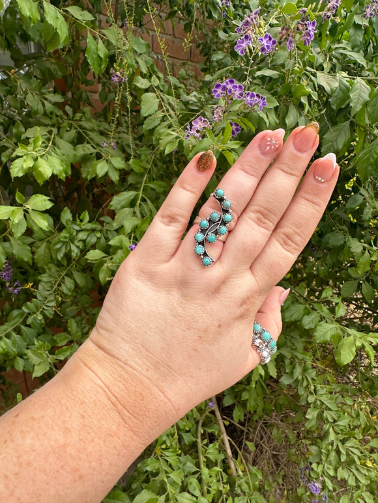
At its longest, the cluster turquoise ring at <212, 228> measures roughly 4.2 cm.
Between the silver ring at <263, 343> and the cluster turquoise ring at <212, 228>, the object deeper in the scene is the silver ring.
